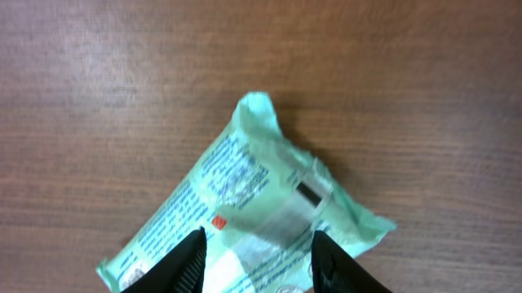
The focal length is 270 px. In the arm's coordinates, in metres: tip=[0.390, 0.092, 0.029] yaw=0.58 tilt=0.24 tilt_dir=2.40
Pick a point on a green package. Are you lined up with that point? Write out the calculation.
Green package: at (259, 194)
Spot straight below the gripper: (259, 233)
Gap right in the image: about 0.000 m
Gap up in the image: about 0.015 m
Image right, in the arm's axes = (cos(yaw), sin(yaw)) = (cos(0.58), sin(0.58)) = (0.836, 0.548)
Image up, in the arm's axes = (-sin(yaw), cos(yaw)) = (-0.548, 0.836)
Move = gap right * image right + gap up * image up = 0.000 * (0.836, 0.548) + 0.015 * (-0.548, 0.836) = (-0.008, 0.013) m
Goal = tip + move = (0.390, 0.092) + (-0.008, 0.013) = (0.382, 0.105) m
Length of the move = sqrt((-0.008)^2 + 0.013^2) = 0.015 m
Lined up (within 0.02 m)? 0.015 < 0.02, so yes
